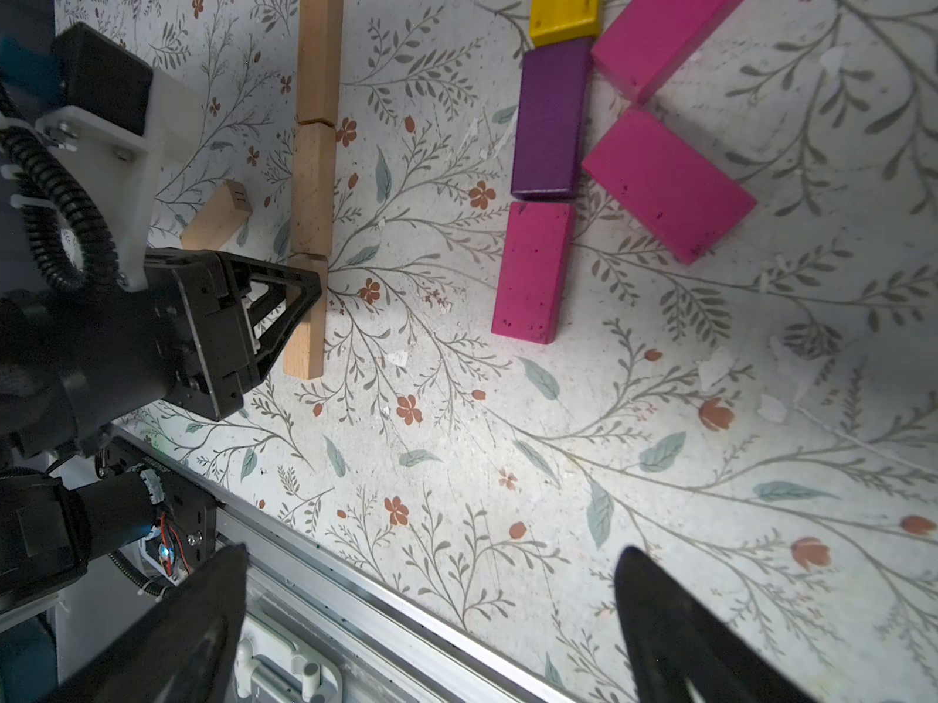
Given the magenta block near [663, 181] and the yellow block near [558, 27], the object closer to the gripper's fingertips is the magenta block.
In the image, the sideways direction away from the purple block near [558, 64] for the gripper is left.
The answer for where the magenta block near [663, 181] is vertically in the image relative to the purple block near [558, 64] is down.
